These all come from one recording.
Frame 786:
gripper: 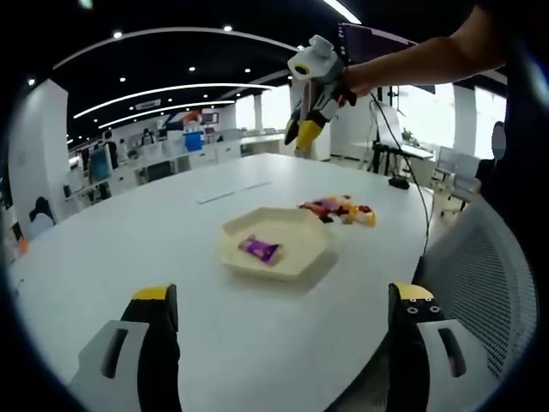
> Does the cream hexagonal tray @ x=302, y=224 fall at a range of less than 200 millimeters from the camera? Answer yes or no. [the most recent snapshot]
No
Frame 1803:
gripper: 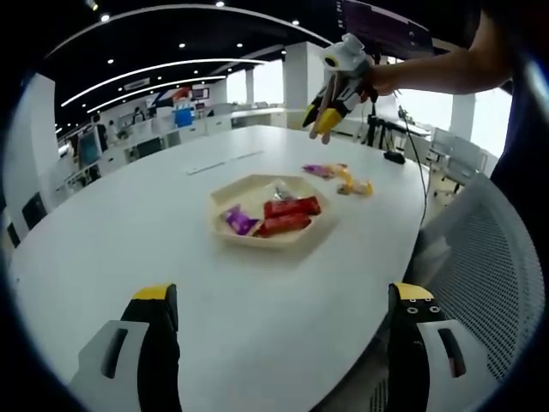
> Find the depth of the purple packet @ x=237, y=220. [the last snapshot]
279 millimeters
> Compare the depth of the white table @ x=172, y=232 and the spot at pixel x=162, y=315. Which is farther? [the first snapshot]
The white table @ x=172, y=232
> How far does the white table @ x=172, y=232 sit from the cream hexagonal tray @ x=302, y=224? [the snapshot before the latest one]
323 millimeters
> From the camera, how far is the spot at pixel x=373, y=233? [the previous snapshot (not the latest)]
363 millimeters
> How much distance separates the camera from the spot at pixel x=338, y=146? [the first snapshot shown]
4911 millimeters
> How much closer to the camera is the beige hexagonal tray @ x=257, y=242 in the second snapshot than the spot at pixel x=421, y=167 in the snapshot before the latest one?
1883 millimeters
